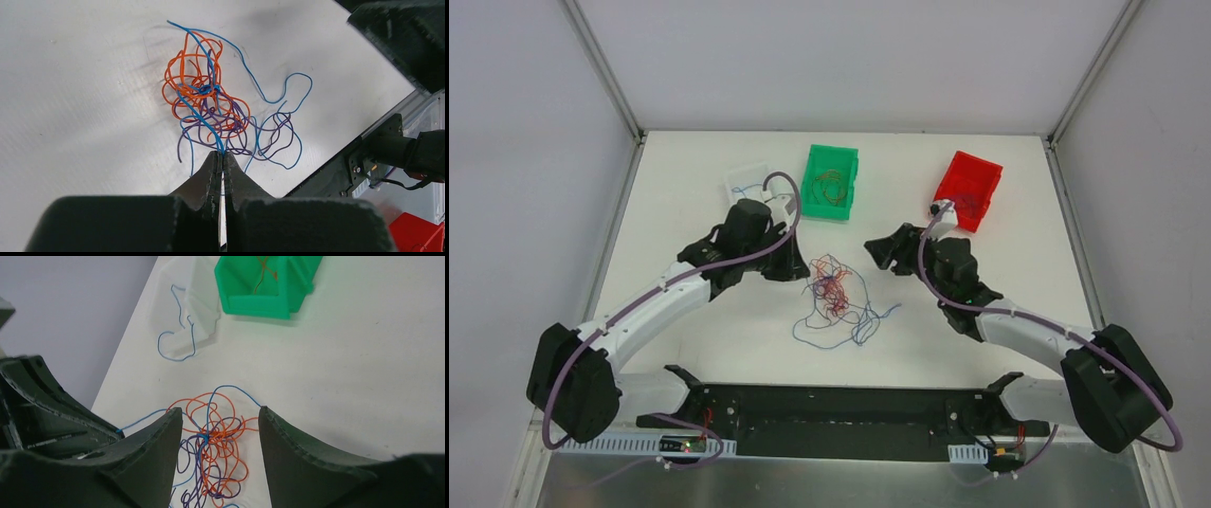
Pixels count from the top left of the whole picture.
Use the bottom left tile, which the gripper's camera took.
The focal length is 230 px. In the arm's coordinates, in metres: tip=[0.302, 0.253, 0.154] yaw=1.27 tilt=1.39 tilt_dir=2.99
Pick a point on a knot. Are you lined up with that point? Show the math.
Knot: pixel (220, 436)
Going straight down, the gripper lands at: (305, 443)
Offset right in the image ~ -0.116 m
Offset up in the image ~ 0.024 m
Image right, in the arm's axes = (cos(yaw), sin(yaw)) = (cos(1.27), sin(1.27)) = (0.296, 0.955)
Image up, in the arm's axes = (-sin(yaw), cos(yaw)) = (-0.955, 0.296)
Move = offset right * image right + offset up * image up = -0.116 * (0.296, 0.955) + 0.024 * (-0.955, 0.296) = (-0.057, -0.104) m
Goal = tip + move = (0.302, 0.253) + (-0.057, -0.104) = (0.245, 0.149) m
Distance to move = sqrt((-0.057)**2 + (-0.104)**2) = 0.119 m
Lined up (within 0.02 m)? 0.119 >= 0.02, so no
